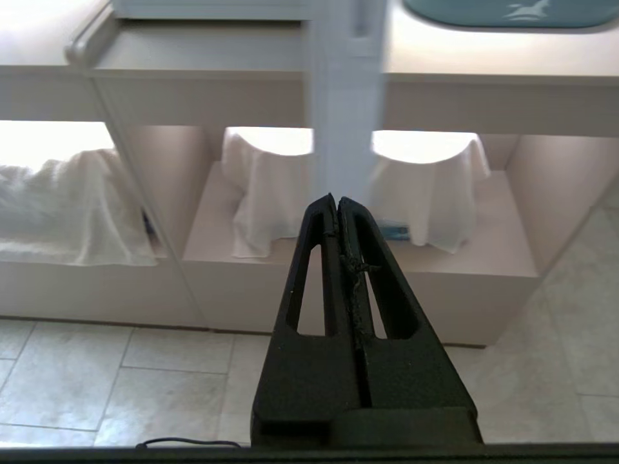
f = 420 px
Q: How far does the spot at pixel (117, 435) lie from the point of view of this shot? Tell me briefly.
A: Depth: 1127 mm.
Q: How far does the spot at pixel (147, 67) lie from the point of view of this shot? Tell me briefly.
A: Depth: 583 mm.
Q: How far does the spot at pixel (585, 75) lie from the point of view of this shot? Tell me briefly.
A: Depth: 556 mm.
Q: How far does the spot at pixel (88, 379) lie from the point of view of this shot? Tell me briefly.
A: Depth: 1218 mm.
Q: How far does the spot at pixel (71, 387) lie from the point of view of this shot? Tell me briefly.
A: Depth: 1202 mm.
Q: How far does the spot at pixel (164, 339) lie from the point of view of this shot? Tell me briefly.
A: Depth: 1290 mm.
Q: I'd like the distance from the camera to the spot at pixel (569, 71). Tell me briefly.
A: Roughly 561 mm.
